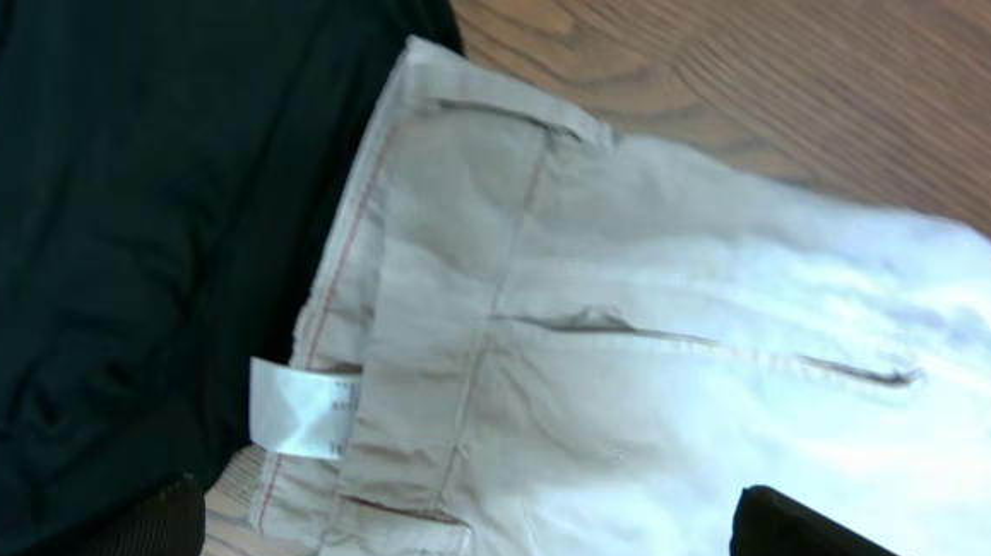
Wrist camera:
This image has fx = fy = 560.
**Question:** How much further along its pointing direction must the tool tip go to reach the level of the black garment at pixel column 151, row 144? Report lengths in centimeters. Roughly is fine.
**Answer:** Roughly 17 centimeters

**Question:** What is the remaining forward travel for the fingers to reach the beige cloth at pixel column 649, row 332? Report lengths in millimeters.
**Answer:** Roughly 154 millimeters

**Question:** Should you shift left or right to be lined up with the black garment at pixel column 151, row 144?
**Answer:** Left

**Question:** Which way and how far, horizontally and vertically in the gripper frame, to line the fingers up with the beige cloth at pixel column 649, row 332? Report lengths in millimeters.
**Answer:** Right 82 millimeters, down 49 millimeters

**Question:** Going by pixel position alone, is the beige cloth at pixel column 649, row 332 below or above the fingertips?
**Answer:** Above

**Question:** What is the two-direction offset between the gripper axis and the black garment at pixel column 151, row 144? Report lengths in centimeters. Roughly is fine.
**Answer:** Left 13 centimeters, up 3 centimeters

